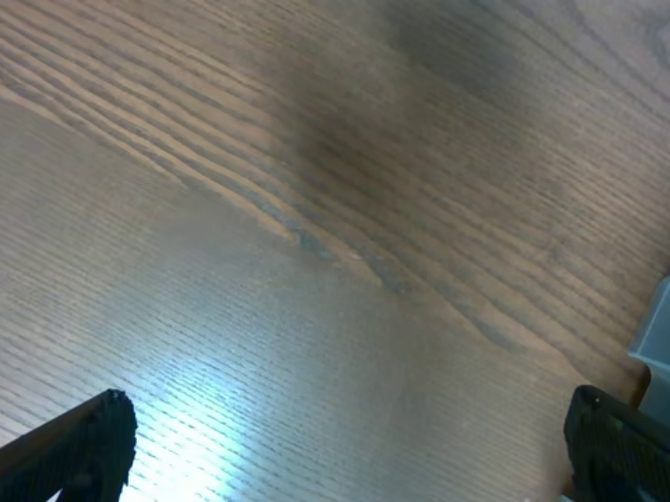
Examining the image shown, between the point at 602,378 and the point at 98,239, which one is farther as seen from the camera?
the point at 602,378

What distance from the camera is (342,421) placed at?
0.28 meters

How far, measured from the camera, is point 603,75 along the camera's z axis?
311 mm

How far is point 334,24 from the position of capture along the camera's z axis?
0.966 ft

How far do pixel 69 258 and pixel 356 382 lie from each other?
0.626ft

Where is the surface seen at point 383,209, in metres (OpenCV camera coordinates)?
(0.031, -0.026, 0.292)

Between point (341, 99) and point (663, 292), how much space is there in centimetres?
24.4

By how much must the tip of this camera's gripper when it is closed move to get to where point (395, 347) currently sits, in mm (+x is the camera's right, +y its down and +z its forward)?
(38, 28, 194)

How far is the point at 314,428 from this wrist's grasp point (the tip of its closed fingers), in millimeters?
203

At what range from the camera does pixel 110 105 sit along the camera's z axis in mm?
279

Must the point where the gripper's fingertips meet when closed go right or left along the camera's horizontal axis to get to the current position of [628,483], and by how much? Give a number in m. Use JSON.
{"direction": "right", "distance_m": 0.051}

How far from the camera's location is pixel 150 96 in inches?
11.08

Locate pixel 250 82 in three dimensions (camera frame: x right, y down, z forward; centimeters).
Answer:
(-5.3, -10.7, 28.8)

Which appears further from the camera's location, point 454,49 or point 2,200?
point 454,49

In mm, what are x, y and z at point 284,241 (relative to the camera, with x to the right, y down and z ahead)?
(-32, -6, 285)

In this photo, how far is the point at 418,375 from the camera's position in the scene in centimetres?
29.0

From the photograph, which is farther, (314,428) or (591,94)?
(591,94)

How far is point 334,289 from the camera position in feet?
0.94

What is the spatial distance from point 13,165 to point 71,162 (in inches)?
1.33

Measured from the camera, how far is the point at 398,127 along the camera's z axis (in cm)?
29.5

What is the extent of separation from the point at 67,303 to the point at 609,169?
0.36 metres

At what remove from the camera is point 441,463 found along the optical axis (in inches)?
11.36

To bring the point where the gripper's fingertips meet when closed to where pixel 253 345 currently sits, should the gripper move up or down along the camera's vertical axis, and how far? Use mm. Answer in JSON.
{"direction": "down", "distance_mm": 24}

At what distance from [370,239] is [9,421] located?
0.792ft

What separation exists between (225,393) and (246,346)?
3.1cm
